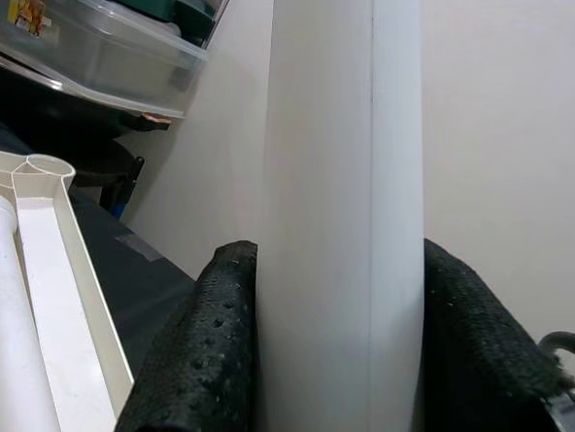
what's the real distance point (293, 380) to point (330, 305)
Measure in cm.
1.4 cm
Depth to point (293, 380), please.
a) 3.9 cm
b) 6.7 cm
b) 6.7 cm
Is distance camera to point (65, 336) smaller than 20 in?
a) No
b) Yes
b) Yes
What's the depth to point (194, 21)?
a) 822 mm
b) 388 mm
a) 822 mm
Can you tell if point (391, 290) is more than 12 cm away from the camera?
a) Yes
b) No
b) No
